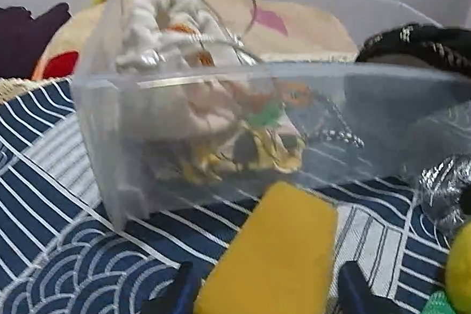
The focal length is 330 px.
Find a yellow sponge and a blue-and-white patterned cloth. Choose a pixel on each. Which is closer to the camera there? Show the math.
Yellow sponge: at (263, 298), depth ~ 9.8 cm
Blue-and-white patterned cloth: at (21, 257), depth ~ 12.1 cm
Compare the depths: 9.8 < 12.1
Closer: yellow sponge
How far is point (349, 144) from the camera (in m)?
0.154
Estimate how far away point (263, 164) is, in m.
0.148
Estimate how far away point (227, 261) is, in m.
0.105
